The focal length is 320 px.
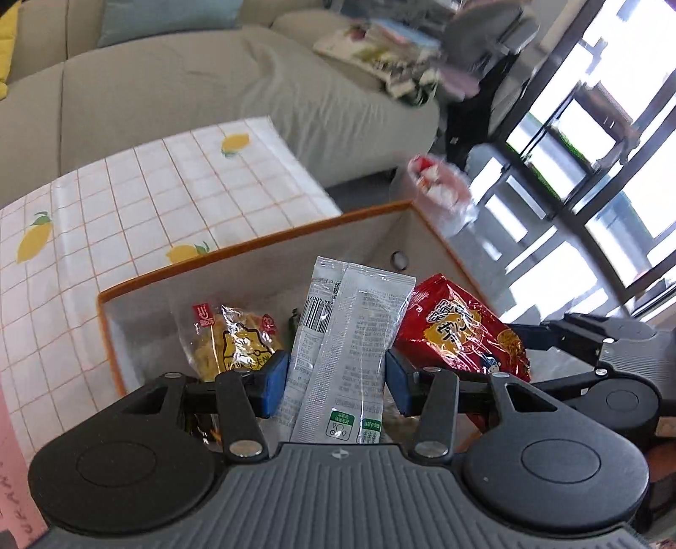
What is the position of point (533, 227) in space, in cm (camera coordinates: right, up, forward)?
(121.7, 34.6, 168.8)

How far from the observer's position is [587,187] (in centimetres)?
139.2

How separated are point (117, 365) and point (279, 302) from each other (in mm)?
182

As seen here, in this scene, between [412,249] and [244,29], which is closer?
[412,249]

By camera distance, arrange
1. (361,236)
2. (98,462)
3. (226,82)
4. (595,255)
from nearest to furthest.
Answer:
(98,462) → (361,236) → (226,82) → (595,255)

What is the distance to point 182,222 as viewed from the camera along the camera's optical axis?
0.327 m

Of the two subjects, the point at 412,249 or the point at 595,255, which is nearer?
the point at 412,249

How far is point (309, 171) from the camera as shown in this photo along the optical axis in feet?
2.289

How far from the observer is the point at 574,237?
1592mm

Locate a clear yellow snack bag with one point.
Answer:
[237, 342]

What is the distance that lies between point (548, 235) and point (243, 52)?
1.906m

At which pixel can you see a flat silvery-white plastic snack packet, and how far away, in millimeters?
[347,338], 142 millimeters

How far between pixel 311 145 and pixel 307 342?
601mm

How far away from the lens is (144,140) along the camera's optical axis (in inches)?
15.00

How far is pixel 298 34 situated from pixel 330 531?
3.798 feet

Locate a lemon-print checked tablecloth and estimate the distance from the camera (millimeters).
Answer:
(148, 186), 337 millimeters

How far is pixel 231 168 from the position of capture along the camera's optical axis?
1.299 ft

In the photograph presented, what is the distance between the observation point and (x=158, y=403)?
0.260 feet

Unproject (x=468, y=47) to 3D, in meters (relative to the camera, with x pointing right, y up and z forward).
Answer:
(0.444, 0.813, 0.794)

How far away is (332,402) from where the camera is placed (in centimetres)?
13.1
